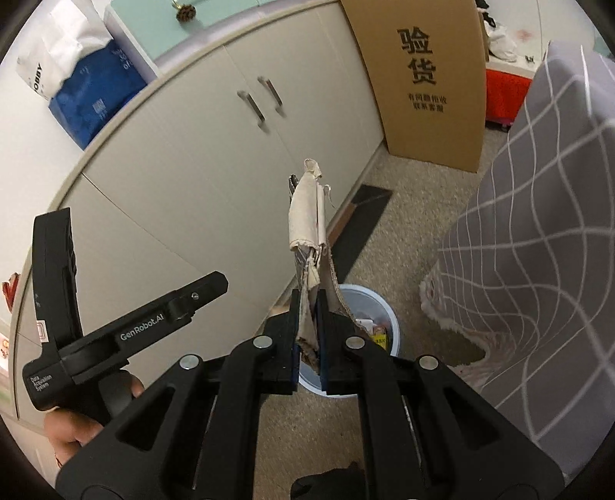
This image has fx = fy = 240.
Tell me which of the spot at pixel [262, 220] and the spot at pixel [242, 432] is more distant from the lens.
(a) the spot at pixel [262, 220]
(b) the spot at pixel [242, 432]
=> a
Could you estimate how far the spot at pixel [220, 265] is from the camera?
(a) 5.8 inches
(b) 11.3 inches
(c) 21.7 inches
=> c
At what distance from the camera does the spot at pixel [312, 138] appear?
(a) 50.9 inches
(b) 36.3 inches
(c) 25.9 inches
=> c
